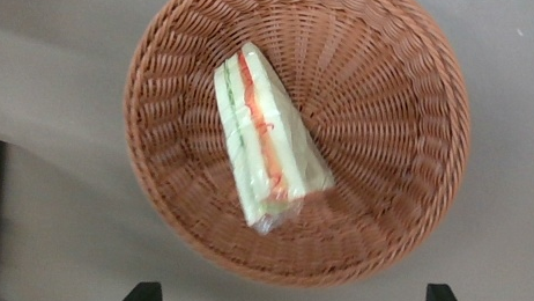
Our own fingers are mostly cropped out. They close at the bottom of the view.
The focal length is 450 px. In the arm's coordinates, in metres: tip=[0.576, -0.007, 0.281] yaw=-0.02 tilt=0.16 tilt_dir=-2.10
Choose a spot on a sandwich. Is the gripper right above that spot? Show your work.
Sandwich: at (265, 141)
Where the gripper would land: (338, 119)
Error right in the picture ≈ -0.050 m
Error up in the picture ≈ 0.002 m
Picture right, in the arm's axes = (cos(yaw), sin(yaw)) = (cos(-0.02), sin(-0.02)) = (1.000, -0.020)
Picture up, in the arm's axes = (-sin(yaw), cos(yaw)) = (0.020, 1.000)
Move = error right × picture right + error up × picture up = -0.050 × (1.000, -0.020) + 0.002 × (0.020, 1.000) = (-0.050, 0.003) m
Target = tip + move = (0.576, -0.007) + (-0.050, 0.003) = (0.526, -0.004) m
Length of the move = √((-0.050)² + 0.003²) = 0.050 m
Lined up (within 0.02 m)? 0.050 ≥ 0.02, so no
